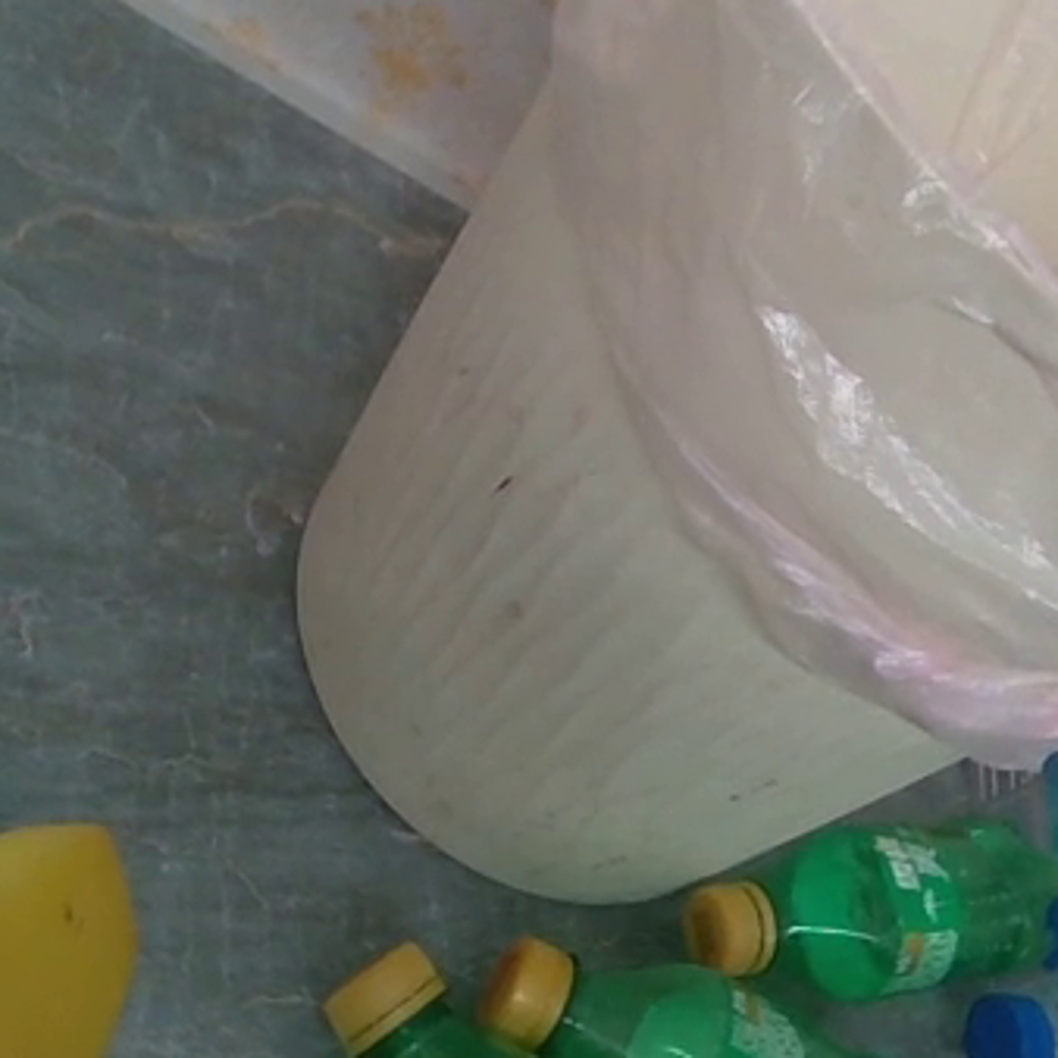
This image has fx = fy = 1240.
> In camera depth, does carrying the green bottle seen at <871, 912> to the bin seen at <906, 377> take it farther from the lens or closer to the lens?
closer
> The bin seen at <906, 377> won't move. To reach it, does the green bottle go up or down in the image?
up
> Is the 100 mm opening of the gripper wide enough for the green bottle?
Yep.
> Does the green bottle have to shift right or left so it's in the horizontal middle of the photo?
left
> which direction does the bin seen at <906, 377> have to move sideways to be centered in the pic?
left
